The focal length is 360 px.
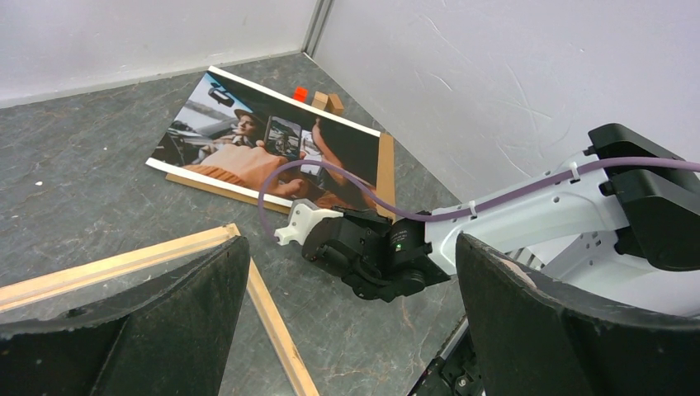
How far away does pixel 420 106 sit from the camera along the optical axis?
32.64 inches

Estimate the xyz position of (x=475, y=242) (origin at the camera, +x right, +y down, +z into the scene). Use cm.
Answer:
(4.3, 1.6, 12.8)

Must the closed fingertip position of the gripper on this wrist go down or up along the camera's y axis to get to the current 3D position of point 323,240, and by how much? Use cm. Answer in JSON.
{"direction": "down", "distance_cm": 3.0}

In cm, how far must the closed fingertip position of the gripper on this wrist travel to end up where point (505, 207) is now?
24.8

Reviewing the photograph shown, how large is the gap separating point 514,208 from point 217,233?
39.6 centimetres

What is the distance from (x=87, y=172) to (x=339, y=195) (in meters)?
0.395

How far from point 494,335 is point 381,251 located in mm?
334

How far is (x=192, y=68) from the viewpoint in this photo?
72.5 cm

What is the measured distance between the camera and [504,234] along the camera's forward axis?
35.3cm

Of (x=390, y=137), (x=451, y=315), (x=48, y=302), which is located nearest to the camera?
(x=48, y=302)

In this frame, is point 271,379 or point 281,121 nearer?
point 271,379

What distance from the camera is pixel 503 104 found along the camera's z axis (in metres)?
0.709

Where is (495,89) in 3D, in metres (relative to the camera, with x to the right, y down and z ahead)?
(0.279, -0.219, 0.708)

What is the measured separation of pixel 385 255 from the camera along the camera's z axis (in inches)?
17.14

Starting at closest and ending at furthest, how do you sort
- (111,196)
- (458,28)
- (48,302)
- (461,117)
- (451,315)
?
1. (48,302)
2. (111,196)
3. (451,315)
4. (458,28)
5. (461,117)

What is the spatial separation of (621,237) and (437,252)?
0.173 meters

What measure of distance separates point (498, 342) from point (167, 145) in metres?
0.614

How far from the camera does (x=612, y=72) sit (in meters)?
0.578

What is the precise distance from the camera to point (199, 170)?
58.4 cm

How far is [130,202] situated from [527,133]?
0.705m

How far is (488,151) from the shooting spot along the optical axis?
77.0 centimetres

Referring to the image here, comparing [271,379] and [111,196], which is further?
[111,196]

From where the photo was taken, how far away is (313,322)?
51.7cm

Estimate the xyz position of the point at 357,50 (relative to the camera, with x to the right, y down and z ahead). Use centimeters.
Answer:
(0.5, -36.6, 87.6)

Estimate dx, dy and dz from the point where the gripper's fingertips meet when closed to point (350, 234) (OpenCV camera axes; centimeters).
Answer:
(-0.4, 2.3, 27.3)

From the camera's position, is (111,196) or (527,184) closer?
(527,184)

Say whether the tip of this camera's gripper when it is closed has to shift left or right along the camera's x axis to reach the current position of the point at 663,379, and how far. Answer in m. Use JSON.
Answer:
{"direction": "right", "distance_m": 0.047}
